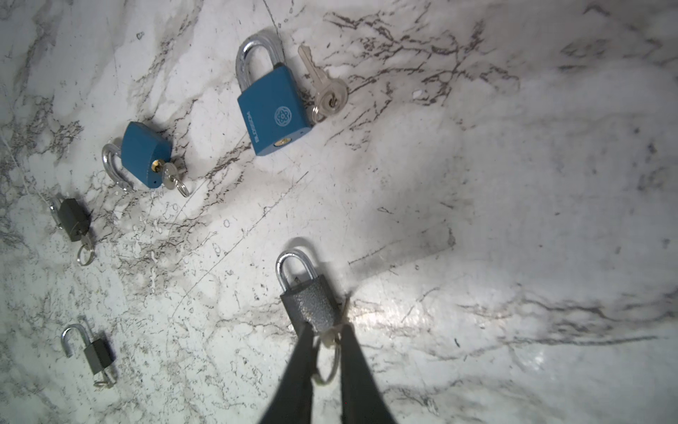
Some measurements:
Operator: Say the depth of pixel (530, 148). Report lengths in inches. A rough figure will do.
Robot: About 4 inches
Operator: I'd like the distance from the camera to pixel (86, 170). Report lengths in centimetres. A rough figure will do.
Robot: About 23 centimetres
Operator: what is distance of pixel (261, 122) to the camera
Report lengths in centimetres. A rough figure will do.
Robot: About 14 centimetres
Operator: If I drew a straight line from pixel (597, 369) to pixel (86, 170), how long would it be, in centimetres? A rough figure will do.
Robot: About 39 centimetres
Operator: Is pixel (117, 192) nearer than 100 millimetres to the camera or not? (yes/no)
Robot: No
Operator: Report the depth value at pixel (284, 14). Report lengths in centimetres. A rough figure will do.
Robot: About 14 centimetres
